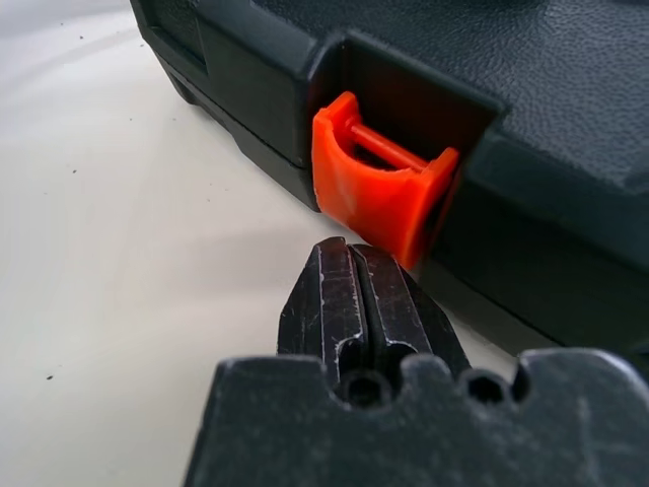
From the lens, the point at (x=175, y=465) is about 100 mm away.
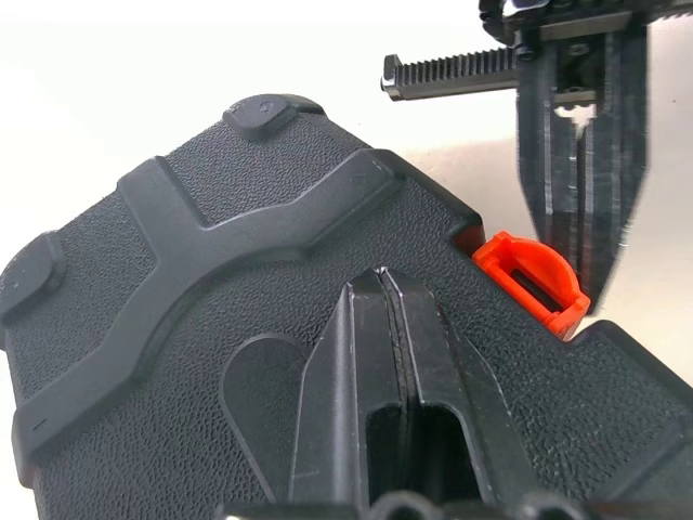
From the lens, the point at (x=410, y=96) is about 152 mm away.
